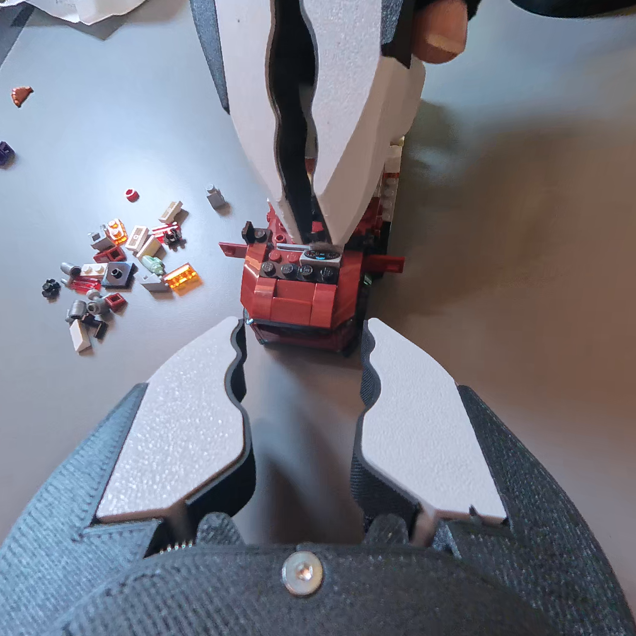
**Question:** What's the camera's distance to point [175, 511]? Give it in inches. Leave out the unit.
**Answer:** 2.3

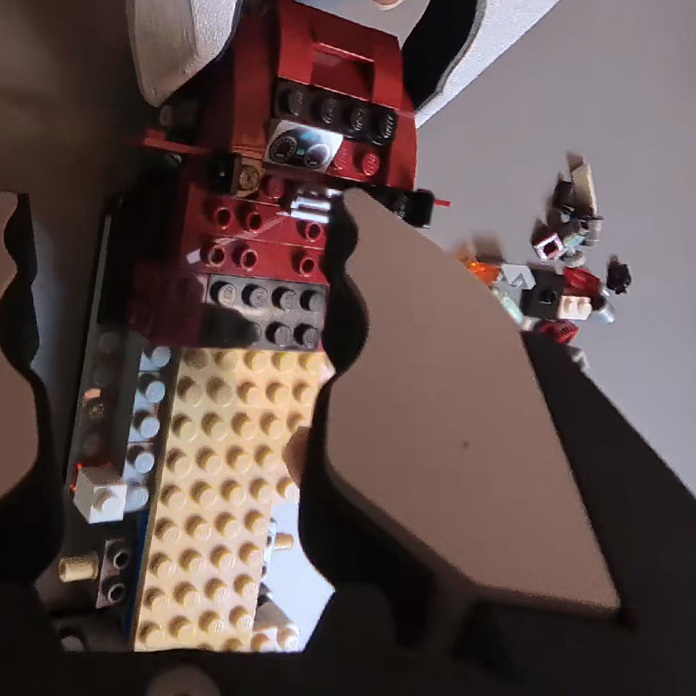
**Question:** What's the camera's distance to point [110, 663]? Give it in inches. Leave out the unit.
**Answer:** 2.1

